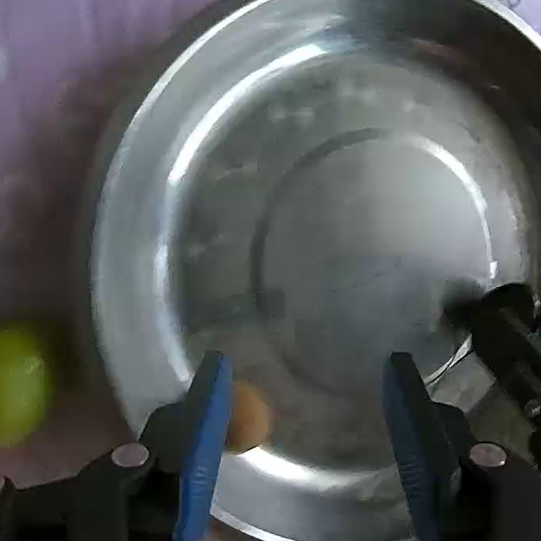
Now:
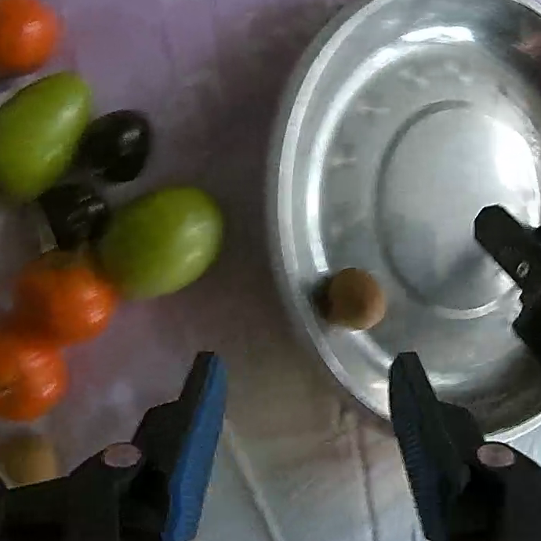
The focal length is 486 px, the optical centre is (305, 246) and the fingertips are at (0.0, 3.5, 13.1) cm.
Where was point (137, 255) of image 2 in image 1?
out of view
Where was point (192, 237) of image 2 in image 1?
[17, 386]
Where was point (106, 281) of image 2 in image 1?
out of view
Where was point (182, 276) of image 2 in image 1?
[17, 426]
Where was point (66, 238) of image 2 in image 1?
out of view
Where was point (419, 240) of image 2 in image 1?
[323, 322]
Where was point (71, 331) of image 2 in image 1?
out of view
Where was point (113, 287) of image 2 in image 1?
out of view
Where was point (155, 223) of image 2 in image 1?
out of view
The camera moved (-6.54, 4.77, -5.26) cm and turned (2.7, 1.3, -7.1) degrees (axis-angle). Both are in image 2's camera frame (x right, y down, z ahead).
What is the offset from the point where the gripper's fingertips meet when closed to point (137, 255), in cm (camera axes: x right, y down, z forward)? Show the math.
Match in image 1: out of view, so can't triangulate
Depth by eye ≈ 18.4 cm
Right of the camera ≈ -6.6 cm
Down from the camera ≈ 0.4 cm
From the fingertips = (right, down, depth) - fingertips = (-6.6, 0.4, 18.4) - (0.0, 3.5, 13.1) = (-6.6, -3.1, 5.3) cm
Between the fingers? no
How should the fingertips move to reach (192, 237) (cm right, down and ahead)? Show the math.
Match in image 1: (17, 386)
Lens distortion: too large to triangulate
Depth by eye ≈ 19.0 cm
Right of the camera = (x - centre x) * depth / focal length = (192 - 305) * 19.0 / 486 = -4.4 cm
Down from the camera = (y - centre y) * depth / focal length = (237 - 246) * 19.0 / 486 = -0.4 cm
From the fingertips = (right, down, depth) - fingertips = (-4.4, -0.4, 19.0) - (0.0, 3.5, 13.1) = (-4.4, -3.9, 5.9) cm
Between the fingers? no
